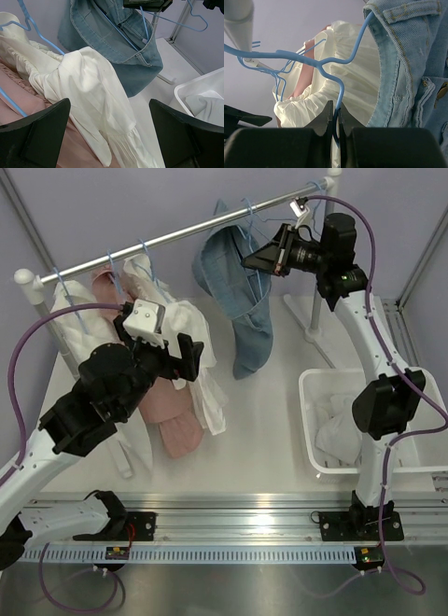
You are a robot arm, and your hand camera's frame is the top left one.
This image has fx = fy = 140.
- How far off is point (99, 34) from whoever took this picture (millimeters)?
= 390
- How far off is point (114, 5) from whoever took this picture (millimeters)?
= 351
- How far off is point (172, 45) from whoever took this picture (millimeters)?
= 903
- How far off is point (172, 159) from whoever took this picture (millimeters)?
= 98
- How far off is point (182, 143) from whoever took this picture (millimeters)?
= 83
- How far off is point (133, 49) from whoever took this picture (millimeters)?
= 362
